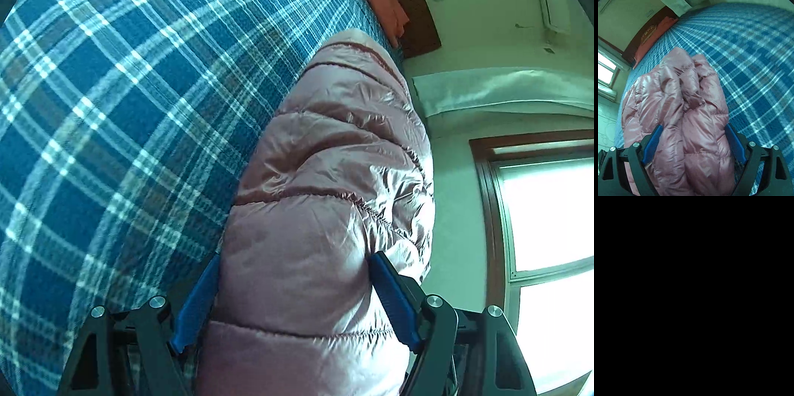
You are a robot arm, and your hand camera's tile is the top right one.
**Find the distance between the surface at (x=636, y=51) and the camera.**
52.1 inches

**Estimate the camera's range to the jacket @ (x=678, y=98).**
4.5 inches

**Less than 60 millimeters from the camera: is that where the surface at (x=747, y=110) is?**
no

